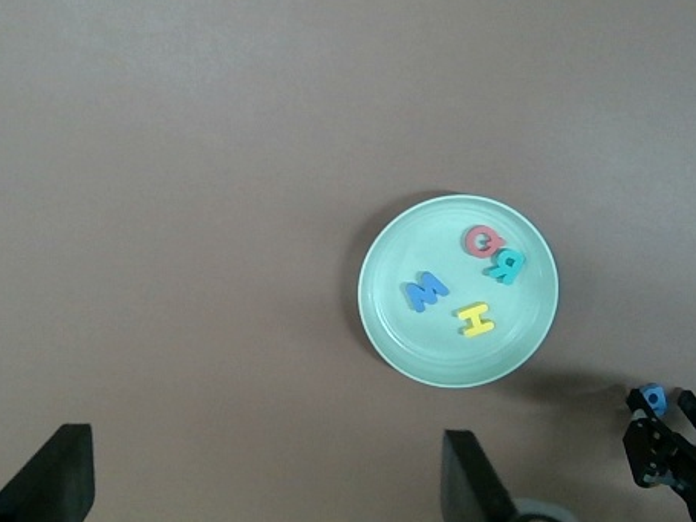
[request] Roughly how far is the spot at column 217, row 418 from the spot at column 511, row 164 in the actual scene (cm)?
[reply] 41.3cm
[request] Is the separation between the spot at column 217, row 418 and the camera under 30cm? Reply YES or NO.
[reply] NO
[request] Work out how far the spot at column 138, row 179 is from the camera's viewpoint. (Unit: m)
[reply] 0.594m
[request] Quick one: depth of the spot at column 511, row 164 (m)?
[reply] 0.606m
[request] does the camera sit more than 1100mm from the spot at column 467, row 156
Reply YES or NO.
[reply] NO
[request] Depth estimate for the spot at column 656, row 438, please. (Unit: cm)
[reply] 56.0cm
